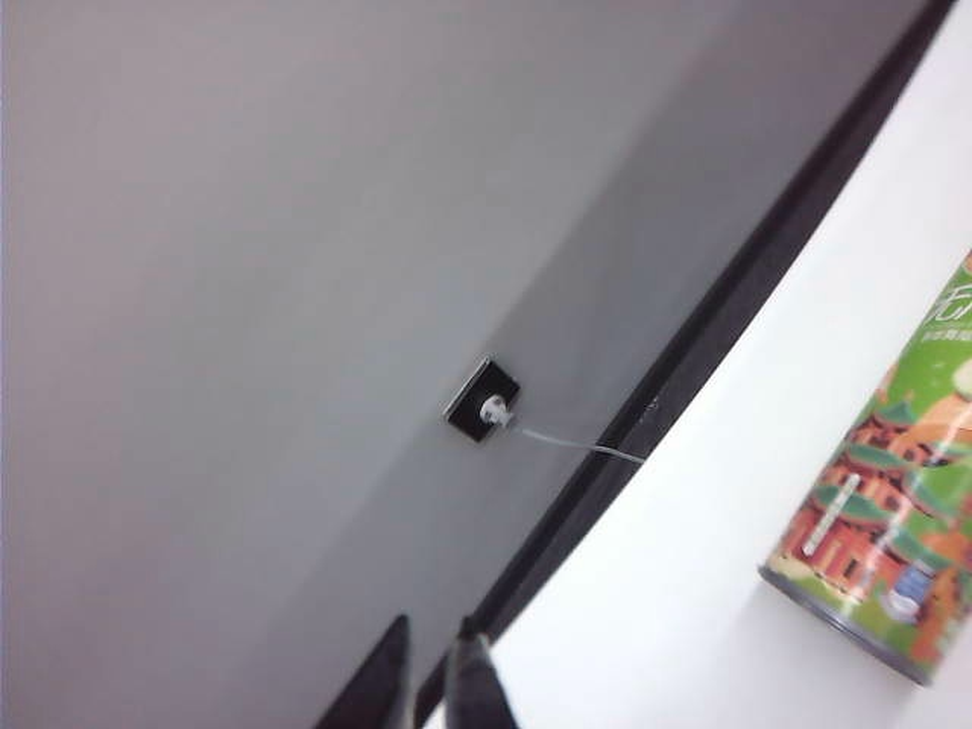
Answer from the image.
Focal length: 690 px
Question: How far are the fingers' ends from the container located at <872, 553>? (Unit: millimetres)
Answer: About 197 mm from the container located at <872, 553>.

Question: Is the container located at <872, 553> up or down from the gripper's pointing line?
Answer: The gripper should go down.

